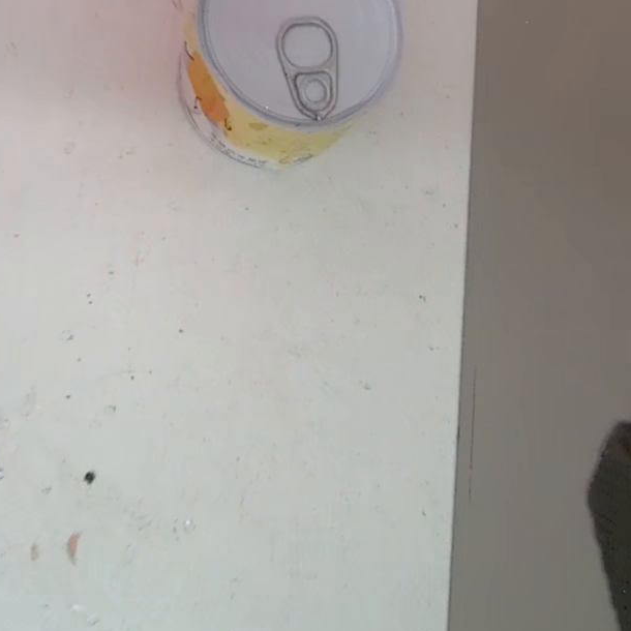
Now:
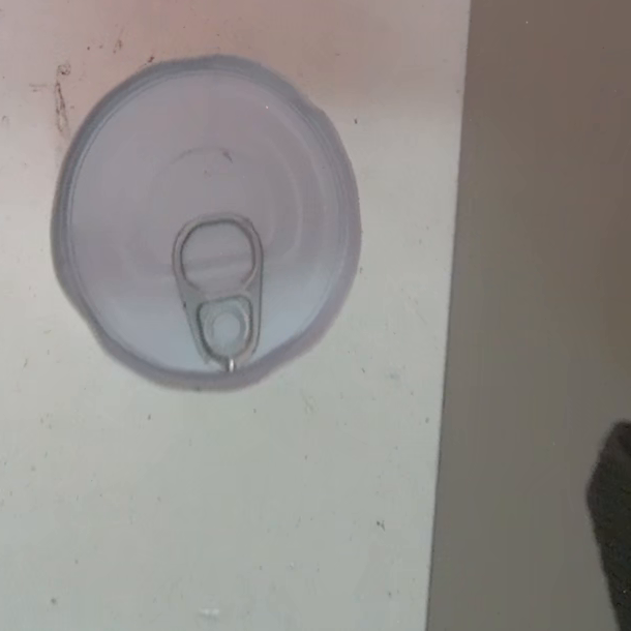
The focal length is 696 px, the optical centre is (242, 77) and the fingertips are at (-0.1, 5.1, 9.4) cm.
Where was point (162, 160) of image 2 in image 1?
out of view
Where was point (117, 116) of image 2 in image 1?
out of view
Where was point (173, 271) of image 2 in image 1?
[276, 51]
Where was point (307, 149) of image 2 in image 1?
out of view
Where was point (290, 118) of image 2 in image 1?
out of view
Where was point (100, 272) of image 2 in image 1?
[226, 51]
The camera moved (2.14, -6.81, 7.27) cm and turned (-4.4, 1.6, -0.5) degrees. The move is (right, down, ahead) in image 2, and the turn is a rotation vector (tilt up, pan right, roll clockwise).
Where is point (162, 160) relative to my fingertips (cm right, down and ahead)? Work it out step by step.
Same point in image 1: out of view, so can't triangulate
Depth ~ 16.8 cm
Right of the camera = (x - centre x) * depth / focal length = (162 - 242) * 16.8 / 696 = -1.9 cm
Down from the camera = (y - centre y) * depth / focal length = (160 - 77) * 16.8 / 696 = 2.0 cm
Offset = (right, down, depth) - fingertips = (-1.9, 2.0, 16.8) - (-0.1, 5.1, 9.4) = (-1.8, -3.1, 7.4) cm
Would the fingertips close on that exact spot? no
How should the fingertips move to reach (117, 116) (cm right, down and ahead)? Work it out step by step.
Same point in image 1: out of view, so can't triangulate
Depth ~ 16.8 cm
Right of the camera = (x - centre x) * depth / focal length = (117 - 242) * 16.8 / 696 = -3.0 cm
Down from the camera = (y - centre y) * depth / focal length = (116 - 77) * 16.8 / 696 = 0.9 cm
Offset = (right, down, depth) - fingertips = (-3.0, 0.9, 16.8) - (-0.1, 5.1, 9.4) = (-2.9, -4.2, 7.4) cm
Would the fingertips close on that exact spot? no
